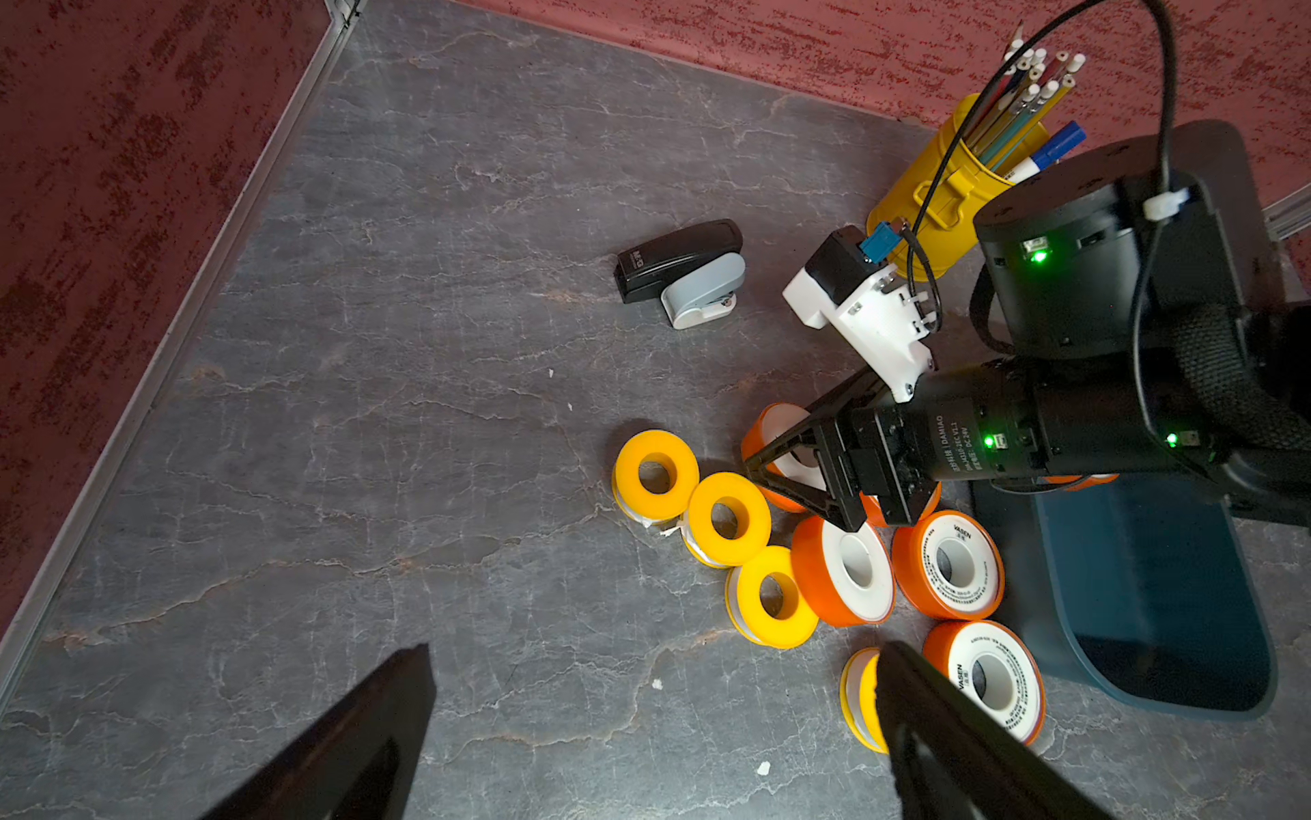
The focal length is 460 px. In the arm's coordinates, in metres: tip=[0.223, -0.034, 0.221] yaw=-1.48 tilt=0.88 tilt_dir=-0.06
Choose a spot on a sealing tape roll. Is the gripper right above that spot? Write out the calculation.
Sealing tape roll: pixel (976, 653)
Where the gripper would land: (589, 629)
Gap right in the picture ≈ 0.262 m
Gap up in the picture ≈ -0.016 m
Picture right, in the arm's axes = (cos(yaw), sin(yaw)) = (cos(-1.48), sin(-1.48)) = (0.091, -0.996)
Picture up, in the arm's axes = (-sin(yaw), cos(yaw)) = (0.996, 0.091)
Move = gap right × picture right + gap up × picture up = 0.262 × (0.091, -0.996) + (-0.016) × (0.996, 0.091) = (0.008, -0.262) m
Goal = tip + move = (0.223, -0.034) + (0.008, -0.262) = (0.231, -0.296) m
Distance to move = √(0.008² + (-0.262)²) = 0.262 m
Lined up (within 0.02 m)? 0.262 ≥ 0.02, so no
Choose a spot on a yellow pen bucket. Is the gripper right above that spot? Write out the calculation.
Yellow pen bucket: pixel (967, 186)
Where the gripper would land: (589, 629)
Gap right in the picture ≈ 0.272 m
Gap up in the picture ≈ 0.295 m
Picture right, in the arm's axes = (cos(yaw), sin(yaw)) = (cos(-1.48), sin(-1.48)) = (0.091, -0.996)
Picture up, in the arm's axes = (-sin(yaw), cos(yaw)) = (0.996, 0.091)
Move = gap right × picture right + gap up × picture up = 0.272 × (0.091, -0.996) + 0.295 × (0.996, 0.091) = (0.319, -0.244) m
Goal = tip + move = (0.223, -0.034) + (0.319, -0.244) = (0.542, -0.278) m
Distance to move = √(0.319² + (-0.244)²) = 0.402 m
Lined up (within 0.02 m)? 0.402 ≥ 0.02, so no
